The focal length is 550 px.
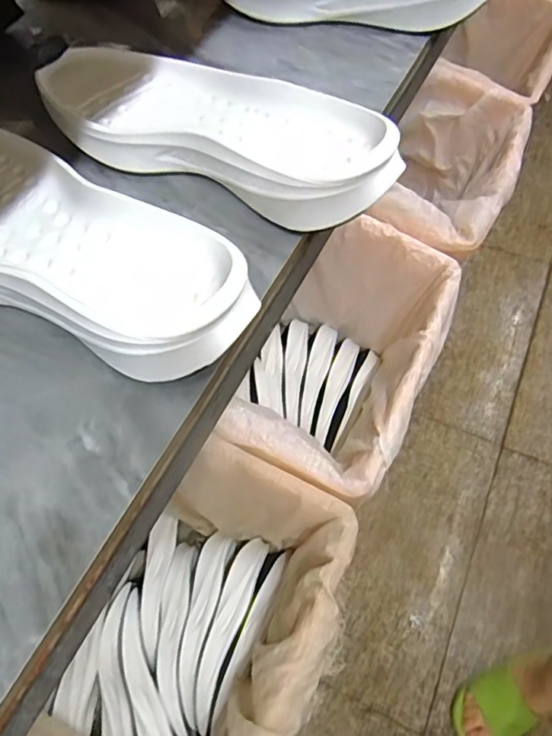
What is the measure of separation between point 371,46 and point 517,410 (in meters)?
1.051

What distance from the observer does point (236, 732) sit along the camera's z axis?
0.629 meters

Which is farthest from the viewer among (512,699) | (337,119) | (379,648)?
(379,648)

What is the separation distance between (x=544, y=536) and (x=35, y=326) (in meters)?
1.170

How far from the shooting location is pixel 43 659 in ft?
0.825

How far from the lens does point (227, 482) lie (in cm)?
76.9

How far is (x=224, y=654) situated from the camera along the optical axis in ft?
2.949

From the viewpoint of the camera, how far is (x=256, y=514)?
2.783 feet

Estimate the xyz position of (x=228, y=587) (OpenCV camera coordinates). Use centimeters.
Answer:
(-8.0, 36.5, 93.6)

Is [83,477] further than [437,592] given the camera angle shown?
No

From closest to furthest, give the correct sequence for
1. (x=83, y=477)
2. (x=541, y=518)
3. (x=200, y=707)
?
(x=83, y=477)
(x=200, y=707)
(x=541, y=518)

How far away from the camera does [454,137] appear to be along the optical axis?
124.8cm

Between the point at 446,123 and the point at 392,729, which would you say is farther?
the point at 446,123

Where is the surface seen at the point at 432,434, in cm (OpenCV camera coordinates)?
(37.0, 15.7, 131.9)

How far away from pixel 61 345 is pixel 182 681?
0.748m

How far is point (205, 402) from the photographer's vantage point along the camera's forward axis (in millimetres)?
315

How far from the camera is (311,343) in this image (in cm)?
119.8

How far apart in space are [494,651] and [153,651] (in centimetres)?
65.2

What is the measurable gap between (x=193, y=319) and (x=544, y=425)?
1243 millimetres

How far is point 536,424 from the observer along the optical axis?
4.355 feet

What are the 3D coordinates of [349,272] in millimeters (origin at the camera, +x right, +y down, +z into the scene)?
(144, -190, 1087)

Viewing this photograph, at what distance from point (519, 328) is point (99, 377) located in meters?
1.361

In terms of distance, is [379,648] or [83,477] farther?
[379,648]
